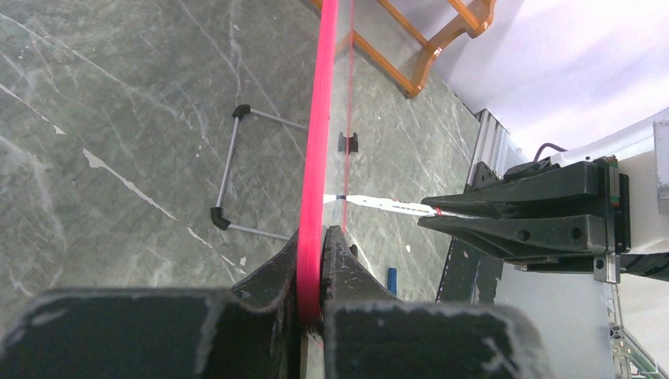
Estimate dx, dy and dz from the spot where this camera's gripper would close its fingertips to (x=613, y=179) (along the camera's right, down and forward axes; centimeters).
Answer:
(17.9, -2.5, 5.8)

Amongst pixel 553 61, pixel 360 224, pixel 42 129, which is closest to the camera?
pixel 42 129

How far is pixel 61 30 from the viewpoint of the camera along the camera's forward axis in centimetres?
32.1

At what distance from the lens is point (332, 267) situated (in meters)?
0.10

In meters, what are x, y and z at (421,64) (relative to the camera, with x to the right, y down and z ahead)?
(0.173, -0.249, 0.664)

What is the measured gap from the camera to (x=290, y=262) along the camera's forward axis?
100 mm

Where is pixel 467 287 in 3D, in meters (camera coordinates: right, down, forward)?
(0.207, 0.148, 0.524)

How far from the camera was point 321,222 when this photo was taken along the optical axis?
100 millimetres

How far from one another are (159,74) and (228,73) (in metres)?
0.08

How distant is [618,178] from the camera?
209 millimetres

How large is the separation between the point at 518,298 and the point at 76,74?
2.293 feet

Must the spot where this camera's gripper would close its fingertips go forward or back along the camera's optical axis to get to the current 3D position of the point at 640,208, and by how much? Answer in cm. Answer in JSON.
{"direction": "forward", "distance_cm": 4.6}

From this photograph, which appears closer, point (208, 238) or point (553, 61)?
point (208, 238)

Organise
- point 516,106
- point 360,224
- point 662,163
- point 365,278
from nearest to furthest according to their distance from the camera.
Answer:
1. point 365,278
2. point 662,163
3. point 360,224
4. point 516,106

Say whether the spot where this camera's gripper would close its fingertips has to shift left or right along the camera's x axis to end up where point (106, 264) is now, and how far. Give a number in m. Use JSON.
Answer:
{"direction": "left", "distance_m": 0.181}

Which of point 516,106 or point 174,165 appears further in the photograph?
point 516,106

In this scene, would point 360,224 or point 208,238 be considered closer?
point 208,238

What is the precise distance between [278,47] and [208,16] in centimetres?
9.7

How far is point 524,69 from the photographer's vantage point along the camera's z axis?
70.8 cm

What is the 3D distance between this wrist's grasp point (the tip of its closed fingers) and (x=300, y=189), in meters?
0.27

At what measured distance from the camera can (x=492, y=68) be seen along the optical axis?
733 mm

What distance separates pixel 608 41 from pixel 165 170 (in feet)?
2.53

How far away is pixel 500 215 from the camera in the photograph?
267 mm

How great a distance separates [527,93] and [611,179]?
62.9 cm

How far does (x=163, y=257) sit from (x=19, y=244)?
3.92 inches

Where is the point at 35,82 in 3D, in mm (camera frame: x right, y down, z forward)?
(-260, -96, 295)

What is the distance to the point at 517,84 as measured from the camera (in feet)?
2.41
